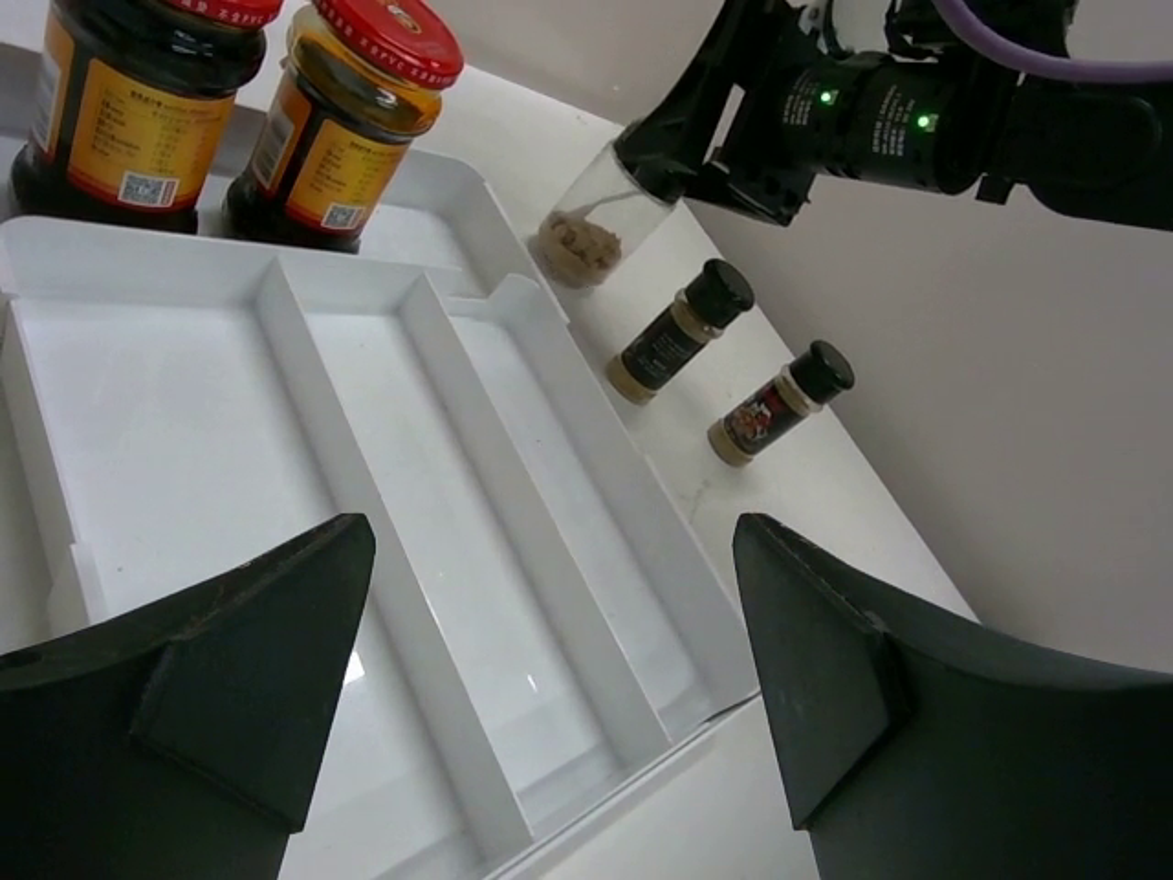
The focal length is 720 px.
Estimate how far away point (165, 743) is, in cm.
7.6
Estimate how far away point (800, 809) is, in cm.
10.8
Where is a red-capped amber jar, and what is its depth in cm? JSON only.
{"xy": [372, 63], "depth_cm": 27.4}
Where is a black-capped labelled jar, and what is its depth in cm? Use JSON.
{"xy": [820, 374], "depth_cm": 47.5}
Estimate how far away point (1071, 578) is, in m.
0.65
